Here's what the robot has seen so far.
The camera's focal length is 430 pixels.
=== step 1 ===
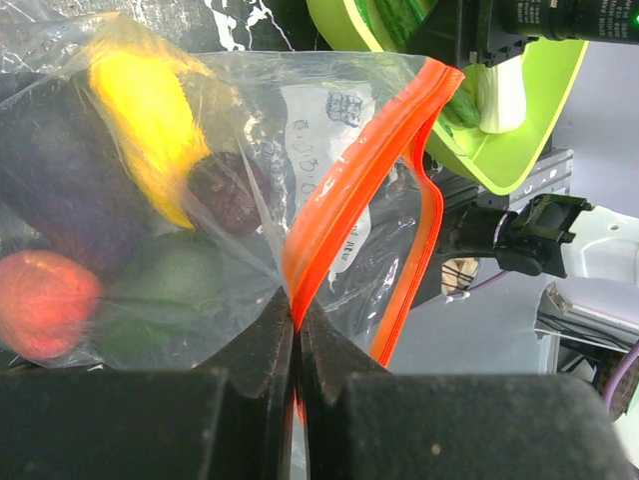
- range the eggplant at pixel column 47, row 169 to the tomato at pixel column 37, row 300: 8.3 cm
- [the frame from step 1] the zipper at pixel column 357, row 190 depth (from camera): 12.3 cm
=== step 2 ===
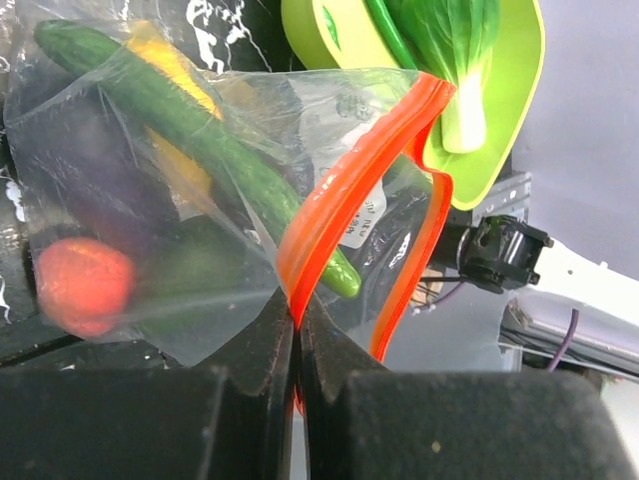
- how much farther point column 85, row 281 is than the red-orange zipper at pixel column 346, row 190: 14.4 cm
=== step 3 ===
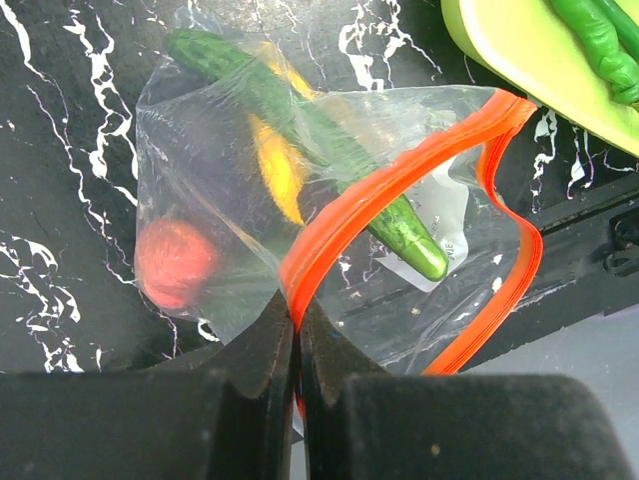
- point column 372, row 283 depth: 41.2 cm
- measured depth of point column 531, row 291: 45.9 cm
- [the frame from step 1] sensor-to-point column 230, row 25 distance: 33.5 cm
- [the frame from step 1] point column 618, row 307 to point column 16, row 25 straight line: 89.2 cm
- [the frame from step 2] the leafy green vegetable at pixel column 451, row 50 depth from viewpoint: 46.7 cm
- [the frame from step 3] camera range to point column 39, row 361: 36.9 cm
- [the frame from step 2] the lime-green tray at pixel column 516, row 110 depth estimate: 56.8 cm
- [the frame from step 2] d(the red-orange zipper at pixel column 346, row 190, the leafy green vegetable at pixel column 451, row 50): 42.5 cm
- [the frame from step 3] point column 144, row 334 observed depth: 38.2 cm
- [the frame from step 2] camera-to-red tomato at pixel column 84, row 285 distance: 25.5 cm
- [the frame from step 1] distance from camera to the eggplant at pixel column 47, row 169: 26.4 cm
